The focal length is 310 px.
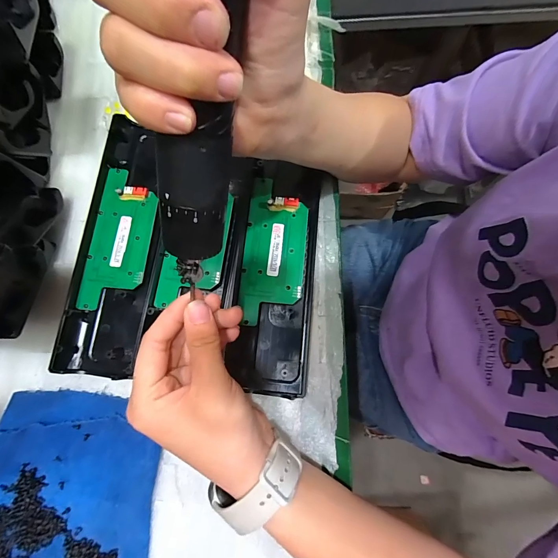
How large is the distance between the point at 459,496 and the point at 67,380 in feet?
3.730

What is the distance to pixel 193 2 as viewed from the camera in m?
0.098

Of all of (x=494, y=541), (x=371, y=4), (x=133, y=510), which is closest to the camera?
(x=133, y=510)

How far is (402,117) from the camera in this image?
0.282 meters

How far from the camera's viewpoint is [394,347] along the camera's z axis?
1.267 feet

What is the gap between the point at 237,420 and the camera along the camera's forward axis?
0.599ft

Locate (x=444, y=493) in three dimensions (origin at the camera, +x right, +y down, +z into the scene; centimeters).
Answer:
(50.1, 64.8, 94.6)

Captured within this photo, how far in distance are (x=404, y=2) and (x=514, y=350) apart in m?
0.455

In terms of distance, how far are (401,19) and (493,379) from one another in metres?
0.479

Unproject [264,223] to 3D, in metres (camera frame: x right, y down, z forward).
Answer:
(-0.014, -0.051, 0.288)

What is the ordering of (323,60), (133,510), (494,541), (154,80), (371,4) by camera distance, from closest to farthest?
(154,80), (133,510), (323,60), (371,4), (494,541)

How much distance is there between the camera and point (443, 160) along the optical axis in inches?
11.13

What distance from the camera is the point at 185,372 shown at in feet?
0.721

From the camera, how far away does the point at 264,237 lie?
28.6 cm

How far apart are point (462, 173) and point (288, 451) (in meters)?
0.273

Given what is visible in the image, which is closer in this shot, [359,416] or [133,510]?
[133,510]

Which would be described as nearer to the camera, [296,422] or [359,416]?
[296,422]

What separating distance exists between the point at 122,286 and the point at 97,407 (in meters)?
0.104

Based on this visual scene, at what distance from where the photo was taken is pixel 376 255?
1.448ft

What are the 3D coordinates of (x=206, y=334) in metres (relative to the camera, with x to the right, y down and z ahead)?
(-0.046, 0.035, 0.198)

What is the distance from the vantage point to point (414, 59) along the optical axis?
33.06 inches

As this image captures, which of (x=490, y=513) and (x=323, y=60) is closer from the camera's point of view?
(x=323, y=60)

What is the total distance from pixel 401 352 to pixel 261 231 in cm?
22.8
